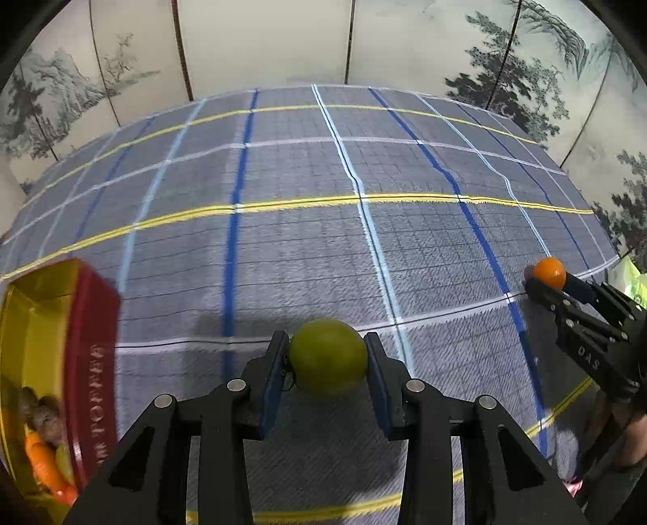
How wide does the round green fruit at <328, 358> measure in mm? Roughly is fine. Approximately 31 mm
Estimate the distance between the camera and the round green fruit at <328, 358>. I need it in mm. Roughly is fine. Approximately 93 mm
